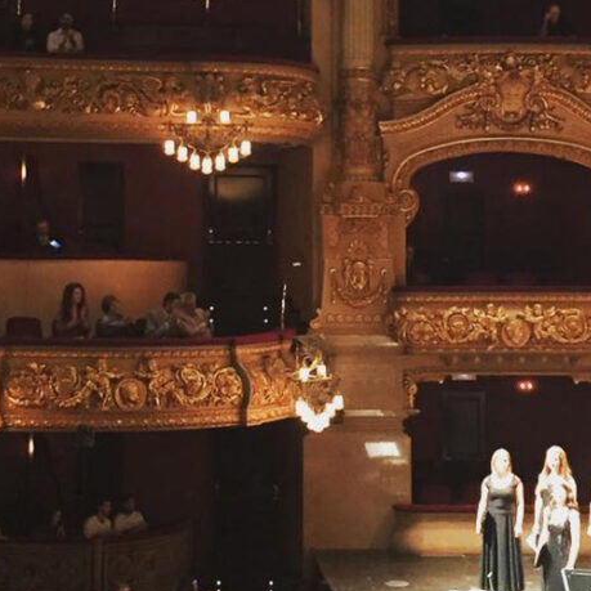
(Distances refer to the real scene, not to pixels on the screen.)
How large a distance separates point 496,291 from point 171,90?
4818mm

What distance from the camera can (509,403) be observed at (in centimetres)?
2276

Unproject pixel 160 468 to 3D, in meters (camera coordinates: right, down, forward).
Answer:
(-1.85, 2.35, 21.51)

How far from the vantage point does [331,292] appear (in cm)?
1979

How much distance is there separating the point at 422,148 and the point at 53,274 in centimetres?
508

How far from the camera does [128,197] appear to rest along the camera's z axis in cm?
2137

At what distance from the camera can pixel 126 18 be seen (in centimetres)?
2059

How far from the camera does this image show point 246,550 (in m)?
21.7

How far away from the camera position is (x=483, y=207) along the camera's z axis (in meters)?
22.6

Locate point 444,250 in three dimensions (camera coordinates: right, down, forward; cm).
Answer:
(217, -66, 2257)

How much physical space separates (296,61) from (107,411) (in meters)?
4.92

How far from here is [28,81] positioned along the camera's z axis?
61.6 feet

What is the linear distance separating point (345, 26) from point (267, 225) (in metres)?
3.51

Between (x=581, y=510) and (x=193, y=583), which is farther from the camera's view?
(x=581, y=510)

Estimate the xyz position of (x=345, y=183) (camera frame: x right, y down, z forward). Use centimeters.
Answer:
(64, -142, 1969)

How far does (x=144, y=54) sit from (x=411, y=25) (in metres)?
5.32

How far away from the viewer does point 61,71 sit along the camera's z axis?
18.8 metres

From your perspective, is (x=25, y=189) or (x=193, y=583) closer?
(x=193, y=583)

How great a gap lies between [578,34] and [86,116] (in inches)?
295

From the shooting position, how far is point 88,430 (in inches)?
724

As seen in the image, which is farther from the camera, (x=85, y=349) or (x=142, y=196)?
(x=142, y=196)
